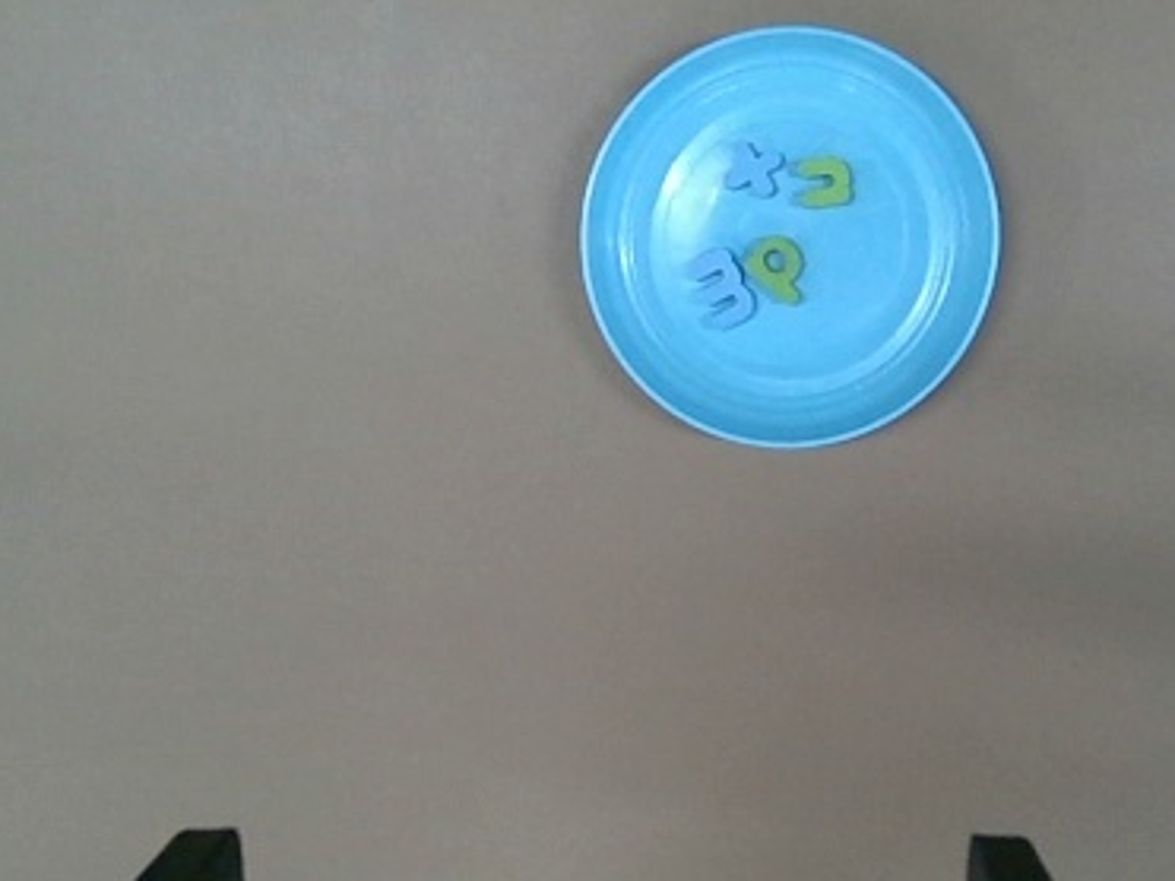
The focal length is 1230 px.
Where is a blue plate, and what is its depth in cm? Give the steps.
Location: (910, 353)
Edges: (640, 387), (938, 89)
Size in the image = √((938 - 640)² + (387 - 89)²) = 421 px
Physical size ≈ 19.9 cm
Distance from the camera = focal length · physical size / size in the image = 1230 · 19.9 / 421 = 58.1 cm
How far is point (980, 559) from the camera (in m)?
0.64
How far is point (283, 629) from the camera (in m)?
0.67
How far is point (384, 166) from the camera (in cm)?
61.6
